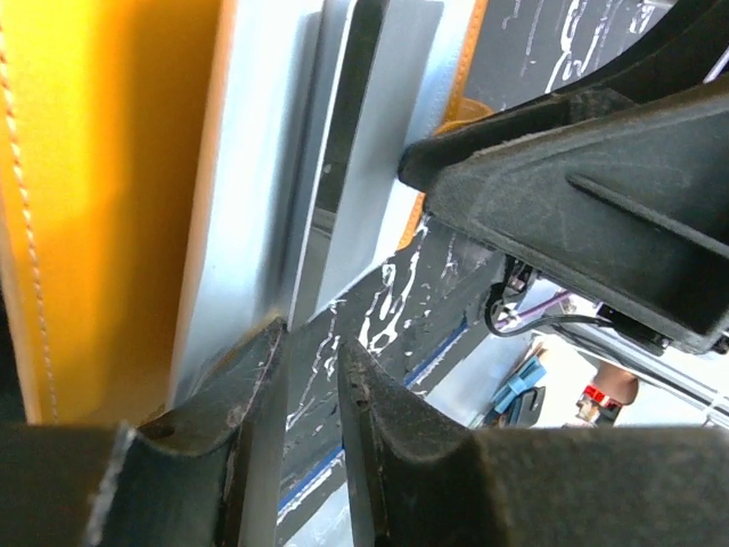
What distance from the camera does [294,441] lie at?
23.2 centimetres

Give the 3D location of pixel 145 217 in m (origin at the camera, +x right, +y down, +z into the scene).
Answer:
(-0.041, -0.011, 0.088)

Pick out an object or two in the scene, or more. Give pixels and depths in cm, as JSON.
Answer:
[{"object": "card holder", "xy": [95, 205], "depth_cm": 7.6}]

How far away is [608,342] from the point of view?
29.54 inches

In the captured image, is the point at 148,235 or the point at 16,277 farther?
the point at 148,235

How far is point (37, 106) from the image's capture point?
0.06m

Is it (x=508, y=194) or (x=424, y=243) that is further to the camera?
(x=424, y=243)

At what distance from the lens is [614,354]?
29.74 inches

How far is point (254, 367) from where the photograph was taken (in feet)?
0.35

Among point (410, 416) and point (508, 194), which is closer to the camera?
point (410, 416)

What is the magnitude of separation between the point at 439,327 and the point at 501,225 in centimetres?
21.2

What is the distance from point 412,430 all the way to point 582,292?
0.271 feet

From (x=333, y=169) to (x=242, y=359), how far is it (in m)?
0.05

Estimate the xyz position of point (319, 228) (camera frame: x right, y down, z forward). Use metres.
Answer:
(-0.012, -0.012, 0.128)

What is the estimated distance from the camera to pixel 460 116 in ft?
0.59

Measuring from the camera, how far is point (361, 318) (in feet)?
0.73

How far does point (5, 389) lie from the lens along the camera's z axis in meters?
0.09

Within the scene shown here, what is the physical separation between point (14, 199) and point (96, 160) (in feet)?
0.05
